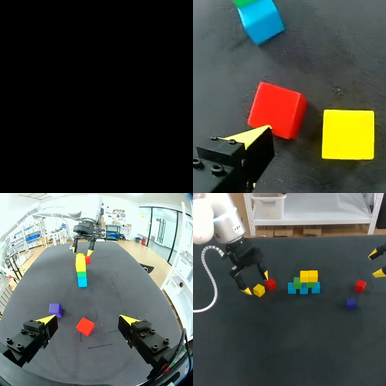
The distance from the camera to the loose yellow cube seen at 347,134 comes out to 11.3 cm.
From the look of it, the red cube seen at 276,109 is 12.7 cm from the camera.
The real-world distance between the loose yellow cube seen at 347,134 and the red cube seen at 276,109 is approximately 4.8 cm.
